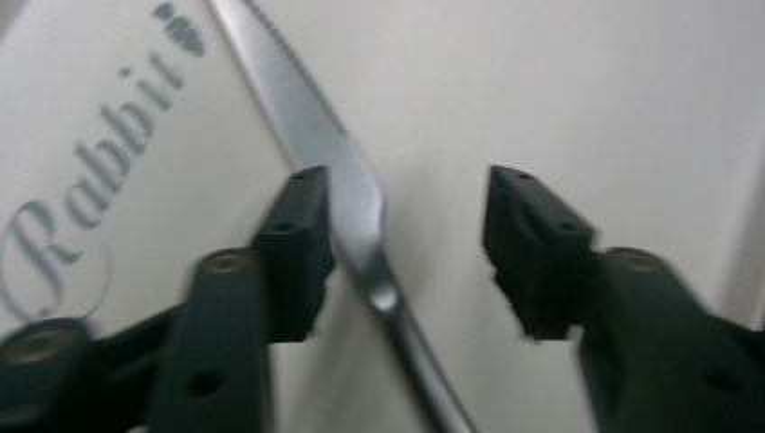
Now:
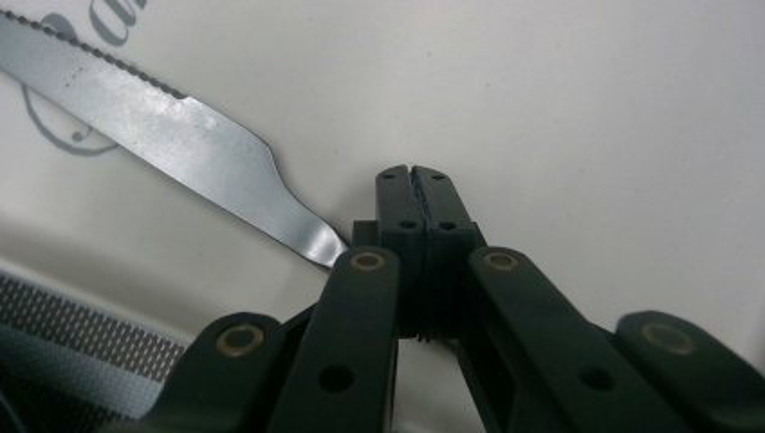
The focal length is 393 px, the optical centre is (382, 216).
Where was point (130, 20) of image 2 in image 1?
[104, 205]
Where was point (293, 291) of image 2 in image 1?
out of view
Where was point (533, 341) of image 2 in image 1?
on the gripper
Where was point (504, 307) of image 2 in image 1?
on the gripper
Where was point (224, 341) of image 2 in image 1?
on the gripper
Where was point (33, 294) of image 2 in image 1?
out of view
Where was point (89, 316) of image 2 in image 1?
out of view
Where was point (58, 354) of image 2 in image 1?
out of view
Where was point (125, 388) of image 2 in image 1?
out of view
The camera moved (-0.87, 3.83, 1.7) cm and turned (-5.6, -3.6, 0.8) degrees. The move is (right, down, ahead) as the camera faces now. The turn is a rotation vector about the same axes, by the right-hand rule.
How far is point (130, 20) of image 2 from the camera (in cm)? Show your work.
In image 1: (104, 205)
Lens distortion: small
Without the rotation = (104, 205) rotated by (5.6, 3.6, -0.8) degrees = (137, 171)
Disparity in y = 171 - 20 = 151 px
Pixels from centre = 171 - 216 = -45 px
Depth = (focal length * move down - pixels from centre * move ahead) / disparity = (393 * 3.83 - (-45) * 1.7) / 151 = (1505.19 - (-76.5)) / 151 = 1581.69 / 151 = 10.5 cm
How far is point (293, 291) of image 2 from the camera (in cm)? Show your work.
In image 1: out of view, so can't triangulate
Depth: about 10.8 cm
